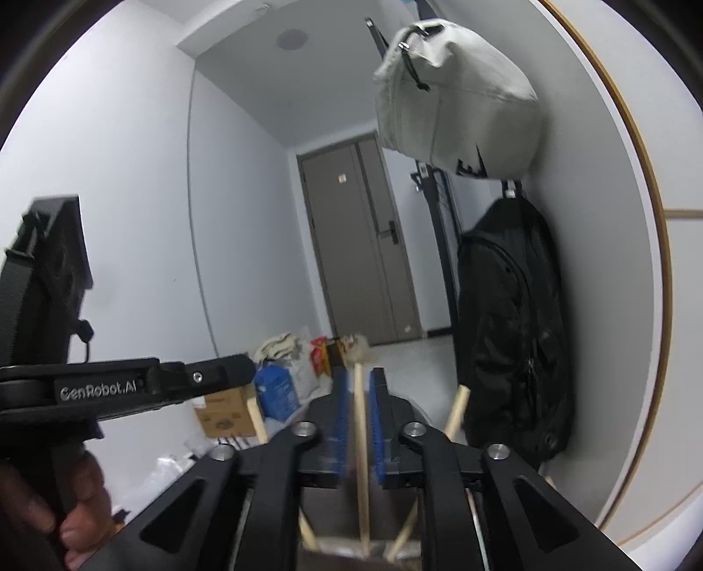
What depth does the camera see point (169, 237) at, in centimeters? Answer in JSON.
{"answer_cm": 101.7}
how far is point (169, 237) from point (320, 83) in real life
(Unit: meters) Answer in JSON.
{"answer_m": 2.109}
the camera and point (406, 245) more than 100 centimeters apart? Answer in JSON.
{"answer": true}
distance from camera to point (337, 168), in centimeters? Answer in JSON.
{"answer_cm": 238.0}
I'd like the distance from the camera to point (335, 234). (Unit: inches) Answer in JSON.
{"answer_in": 98.3}
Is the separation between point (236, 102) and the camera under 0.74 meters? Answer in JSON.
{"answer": false}
